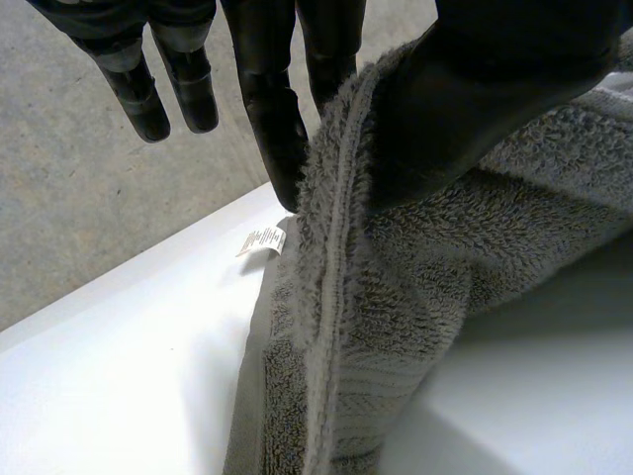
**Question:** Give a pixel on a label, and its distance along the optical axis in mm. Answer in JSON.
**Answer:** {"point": [262, 240], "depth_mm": 485}

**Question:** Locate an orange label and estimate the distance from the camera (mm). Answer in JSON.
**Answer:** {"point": null, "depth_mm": null}

